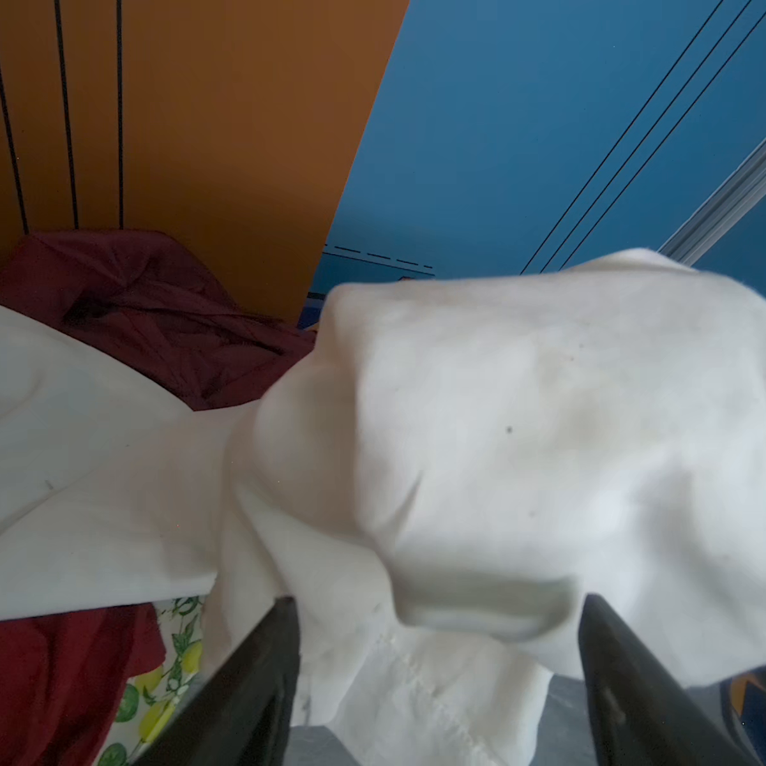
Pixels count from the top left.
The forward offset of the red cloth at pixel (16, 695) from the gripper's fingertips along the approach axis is 8.3cm.
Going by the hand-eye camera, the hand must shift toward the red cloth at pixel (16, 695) down.
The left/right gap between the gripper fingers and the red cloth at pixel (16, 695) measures 24.1cm left.
